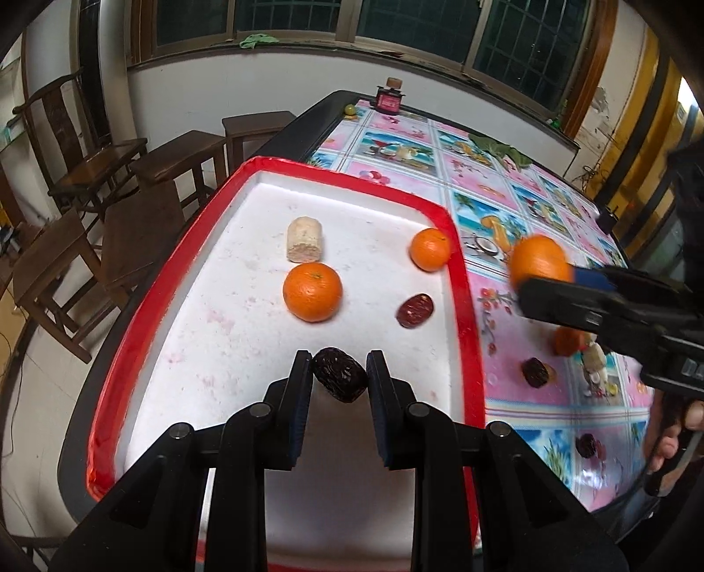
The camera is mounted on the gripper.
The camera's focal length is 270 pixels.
Query: Suppose the picture is shown in a mirror. Does the red-rimmed white tray at pixel [214, 332] then appear on the right?
Result: yes
Query: Which side of the photo is the red-rimmed white tray at pixel [214, 332] not on, right or left?
Result: right
